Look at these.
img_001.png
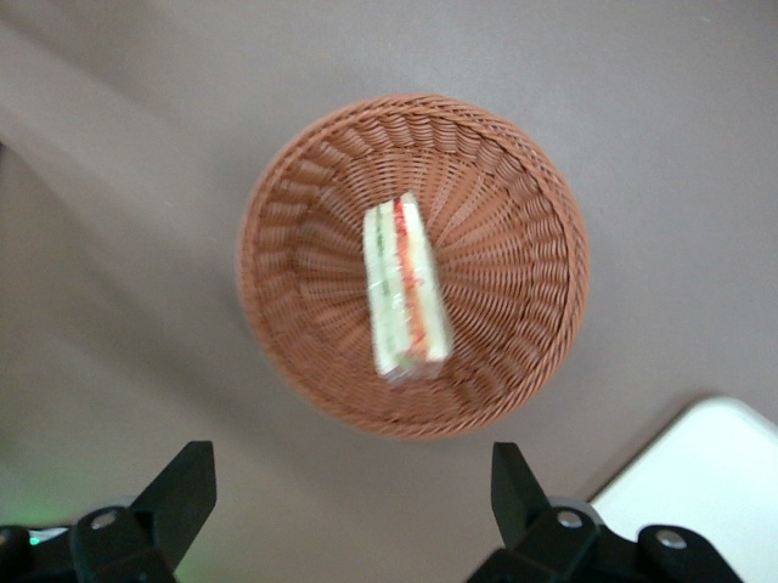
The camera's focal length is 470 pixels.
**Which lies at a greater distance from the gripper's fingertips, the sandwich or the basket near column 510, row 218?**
The basket

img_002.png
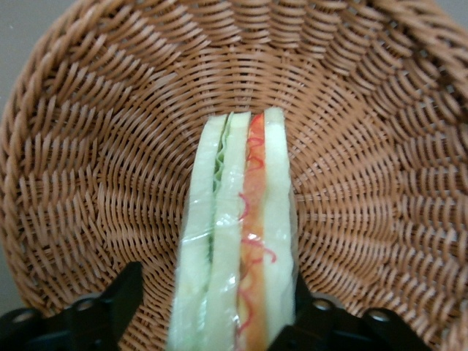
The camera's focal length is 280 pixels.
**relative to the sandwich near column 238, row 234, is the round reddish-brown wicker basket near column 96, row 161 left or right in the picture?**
Left

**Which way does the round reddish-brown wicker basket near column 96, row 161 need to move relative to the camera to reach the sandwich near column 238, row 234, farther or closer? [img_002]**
Closer

